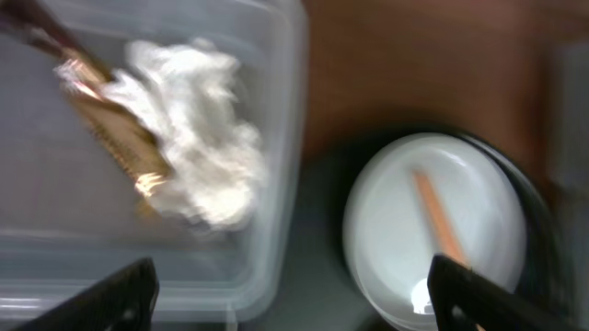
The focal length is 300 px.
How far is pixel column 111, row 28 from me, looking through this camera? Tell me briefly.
The estimated depth of pixel column 111, row 28 from the camera is 239 mm.
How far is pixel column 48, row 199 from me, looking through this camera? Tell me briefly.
The estimated depth of pixel column 48, row 199 from the camera is 226 mm.
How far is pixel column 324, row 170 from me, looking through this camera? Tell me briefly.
The estimated depth of pixel column 324, row 170 from the camera is 282 mm.
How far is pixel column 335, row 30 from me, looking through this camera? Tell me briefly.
The estimated depth of pixel column 335, row 30 from the camera is 294 mm.
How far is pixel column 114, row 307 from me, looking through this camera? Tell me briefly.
The estimated depth of pixel column 114, row 307 from the camera is 73 mm.
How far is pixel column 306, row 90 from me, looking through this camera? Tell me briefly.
The estimated depth of pixel column 306, row 90 from the camera is 284 mm.
